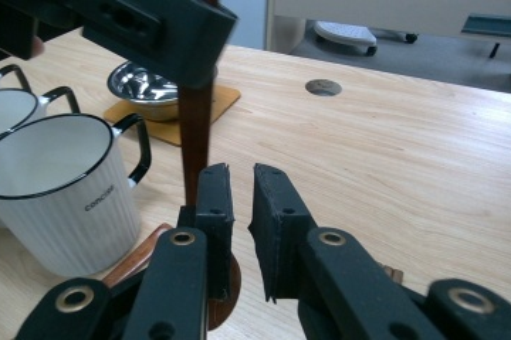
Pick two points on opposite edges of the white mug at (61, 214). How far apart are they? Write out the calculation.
True span: about 12.1 cm
Edge pixels: (61, 115), (61, 275)
Apparent span = 275 - 115 = 160 px
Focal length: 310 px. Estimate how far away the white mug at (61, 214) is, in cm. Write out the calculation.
Distance = focal length * true span / apparent span = 310 * 12.1 / 160 = 23.4 cm
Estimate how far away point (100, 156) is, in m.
0.238
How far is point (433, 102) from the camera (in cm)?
39.1
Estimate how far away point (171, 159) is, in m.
0.336
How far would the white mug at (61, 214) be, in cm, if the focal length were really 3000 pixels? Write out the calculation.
Distance = focal length * true span / apparent span = 3000 * 12.1 / 160 = 226.9 cm
